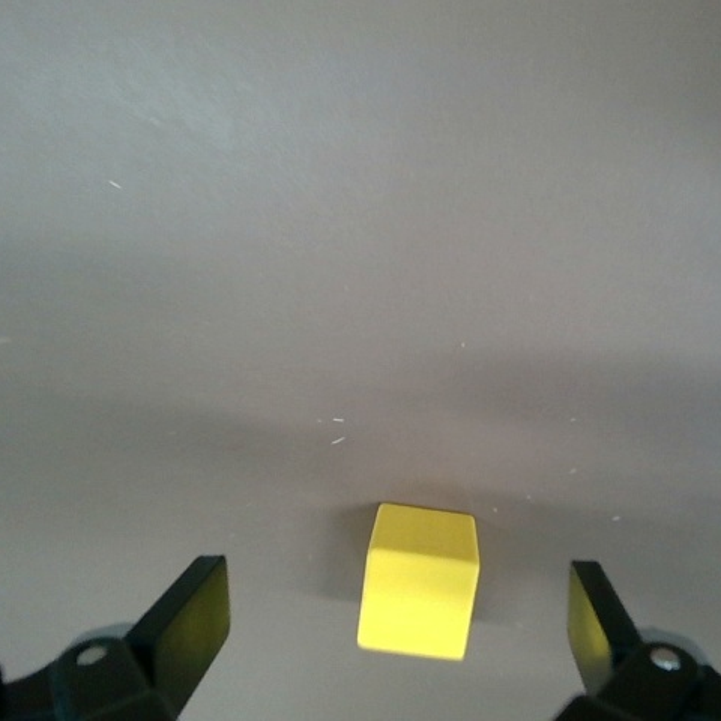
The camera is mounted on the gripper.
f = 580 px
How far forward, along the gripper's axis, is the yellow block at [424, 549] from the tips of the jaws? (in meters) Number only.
0.091
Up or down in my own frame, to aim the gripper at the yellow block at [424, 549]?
down
